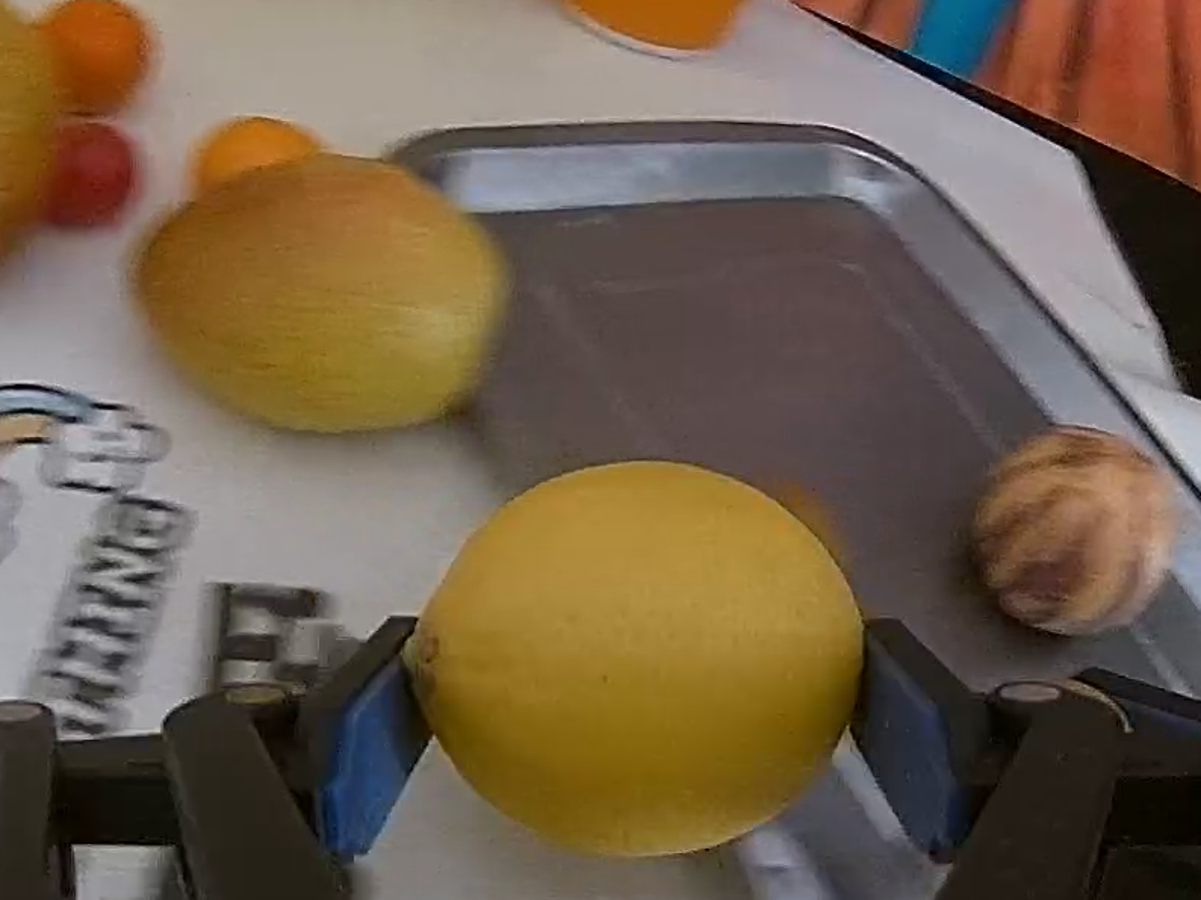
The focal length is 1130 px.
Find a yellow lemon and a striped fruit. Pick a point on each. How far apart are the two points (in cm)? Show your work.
Yellow lemon: pixel (640, 657), depth ≈ 12.7 cm
Striped fruit: pixel (1071, 548), depth ≈ 24.2 cm
Difference across the image ≈ 9.9 cm
Depth difference = 24.2 - 12.7 = 11.5 cm
Total distance = √(difference across the image² + depth difference²) = √(9.9² + 11.5²) = 15.2 cm
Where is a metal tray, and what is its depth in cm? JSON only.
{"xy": [782, 292], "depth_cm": 32.3}
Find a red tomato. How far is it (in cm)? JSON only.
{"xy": [93, 176], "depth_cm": 22.7}
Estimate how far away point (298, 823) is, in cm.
7.8
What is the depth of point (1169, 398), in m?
0.370
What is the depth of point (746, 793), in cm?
12.9
